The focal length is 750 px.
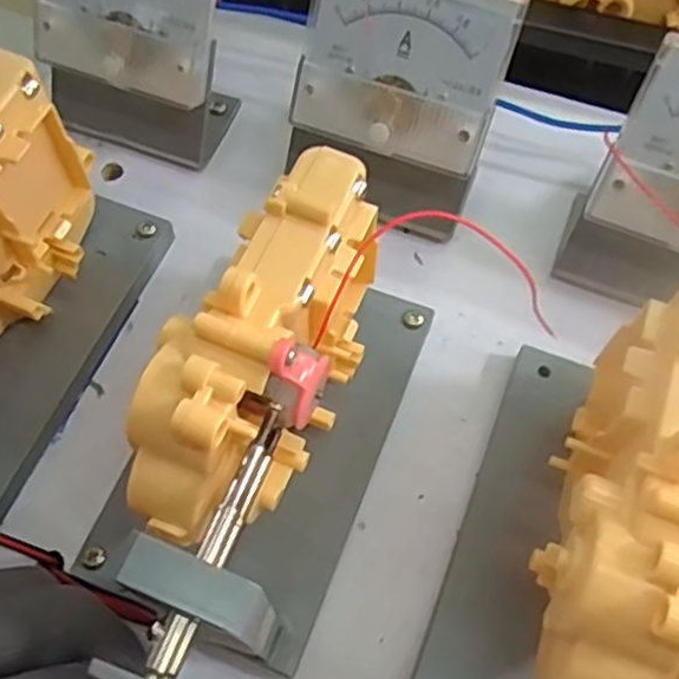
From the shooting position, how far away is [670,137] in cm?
22.6

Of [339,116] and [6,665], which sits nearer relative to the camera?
[6,665]

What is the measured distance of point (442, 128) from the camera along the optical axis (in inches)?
9.60

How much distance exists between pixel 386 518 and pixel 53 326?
0.128m

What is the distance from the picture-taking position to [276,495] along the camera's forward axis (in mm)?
179

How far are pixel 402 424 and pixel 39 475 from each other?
11.6 cm

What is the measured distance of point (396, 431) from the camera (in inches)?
9.44

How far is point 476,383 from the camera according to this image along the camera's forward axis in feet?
0.817

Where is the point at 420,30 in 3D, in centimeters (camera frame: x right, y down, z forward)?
(2.5, -9.6, 23.2)

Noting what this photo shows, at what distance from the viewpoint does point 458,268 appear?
0.269 meters

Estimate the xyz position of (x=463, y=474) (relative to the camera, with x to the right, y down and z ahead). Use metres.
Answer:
(0.038, 0.042, 0.235)

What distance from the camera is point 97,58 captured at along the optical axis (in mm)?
256

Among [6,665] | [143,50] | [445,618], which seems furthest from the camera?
[143,50]

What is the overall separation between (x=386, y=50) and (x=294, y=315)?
110 mm

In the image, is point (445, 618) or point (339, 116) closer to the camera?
point (445, 618)

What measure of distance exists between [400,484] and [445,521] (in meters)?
0.017

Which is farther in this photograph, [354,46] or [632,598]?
[354,46]

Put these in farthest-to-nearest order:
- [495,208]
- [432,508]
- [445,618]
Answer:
[495,208], [432,508], [445,618]

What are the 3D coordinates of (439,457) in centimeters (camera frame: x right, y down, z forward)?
(3.1, 3.7, 23.7)

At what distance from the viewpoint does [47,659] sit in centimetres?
16.8

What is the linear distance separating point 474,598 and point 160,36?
206 mm

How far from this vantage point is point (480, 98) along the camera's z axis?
235 mm

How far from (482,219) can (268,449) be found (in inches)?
5.80
